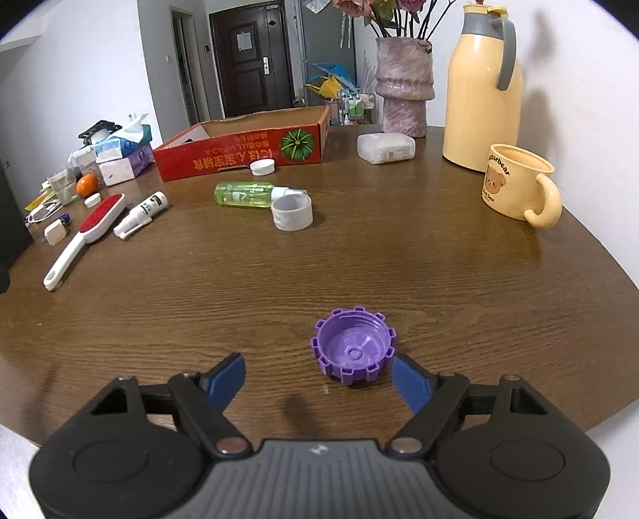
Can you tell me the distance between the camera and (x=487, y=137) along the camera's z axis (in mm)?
400

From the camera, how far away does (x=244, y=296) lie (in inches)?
10.30

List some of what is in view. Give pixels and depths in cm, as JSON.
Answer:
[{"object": "purple cap", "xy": [354, 345], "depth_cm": 20.2}]

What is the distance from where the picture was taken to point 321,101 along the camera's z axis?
2638 mm

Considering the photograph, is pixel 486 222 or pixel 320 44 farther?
pixel 320 44

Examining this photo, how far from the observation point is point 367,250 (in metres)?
0.30

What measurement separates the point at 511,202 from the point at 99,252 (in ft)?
1.92

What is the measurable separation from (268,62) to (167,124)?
2.32 meters

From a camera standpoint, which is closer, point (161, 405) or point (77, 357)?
point (161, 405)

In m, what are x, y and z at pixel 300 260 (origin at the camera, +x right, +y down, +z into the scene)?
(-0.021, -0.028, 0.294)

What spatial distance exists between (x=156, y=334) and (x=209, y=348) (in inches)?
2.35

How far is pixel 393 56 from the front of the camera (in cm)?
47.5

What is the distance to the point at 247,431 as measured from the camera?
171 mm

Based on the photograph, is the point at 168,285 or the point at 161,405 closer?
the point at 161,405

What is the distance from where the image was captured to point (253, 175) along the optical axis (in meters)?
0.48

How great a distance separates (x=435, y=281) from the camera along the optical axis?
257 mm

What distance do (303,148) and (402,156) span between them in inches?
6.80

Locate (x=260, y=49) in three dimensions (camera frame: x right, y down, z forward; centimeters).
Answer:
(-95.3, -376.6, 348.9)
